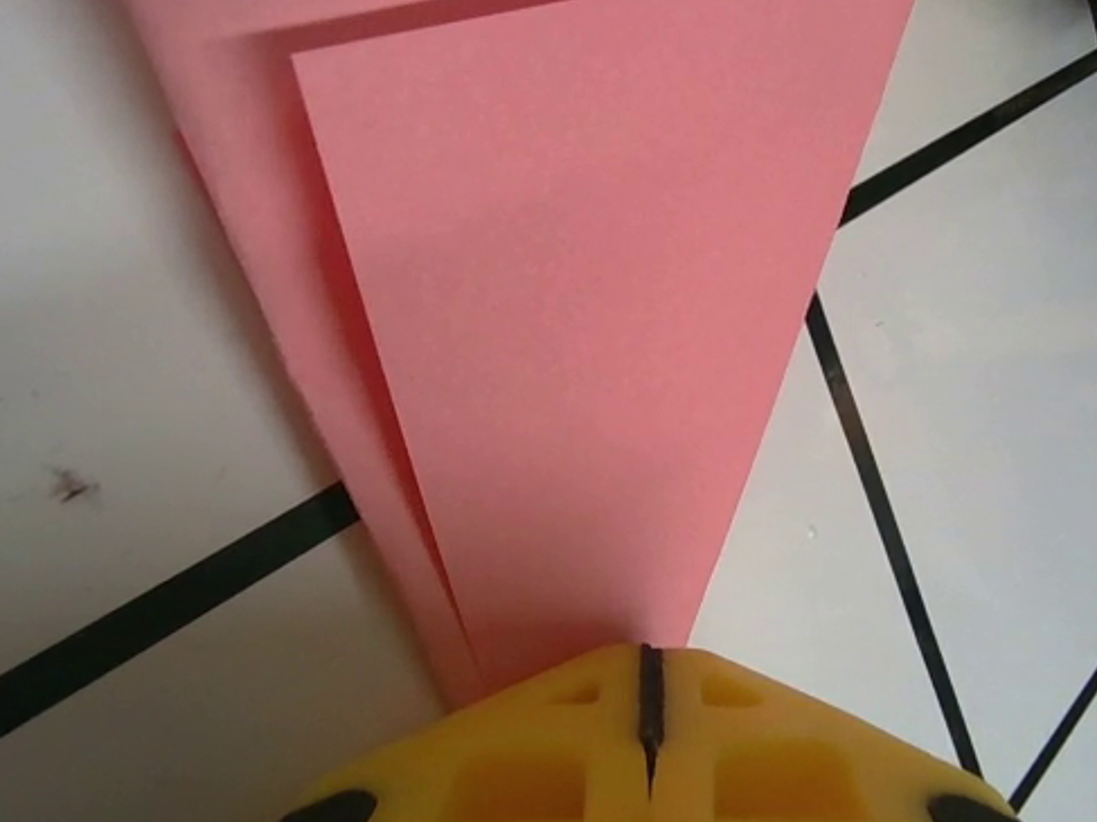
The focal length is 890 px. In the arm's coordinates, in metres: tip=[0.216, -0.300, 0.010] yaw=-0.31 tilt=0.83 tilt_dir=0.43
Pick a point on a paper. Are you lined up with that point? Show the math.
Paper: at (523, 95)
Going straight down, the gripper lands at: (625, 684)
Gap right in the picture ≈ -0.016 m
Gap up in the picture ≈ 0.060 m
Picture right, in the arm's axes = (cos(yaw), sin(yaw)) = (cos(-0.31), sin(-0.31)) = (0.952, -0.305)
Picture up, in the arm's axes = (-sin(yaw), cos(yaw)) = (0.305, 0.952)
Move = gap right · picture right + gap up · picture up = -0.016 · (0.952, -0.305) + 0.060 · (0.305, 0.952) = (0.003, 0.062) m
New position = tip + move = (0.216, -0.300) + (0.003, 0.062) = (0.219, -0.238) m
Distance to move = √(0.003² + 0.062²) = 0.062 m
Lined up (within 0.02 m)? 0.062 ≥ 0.02, so no
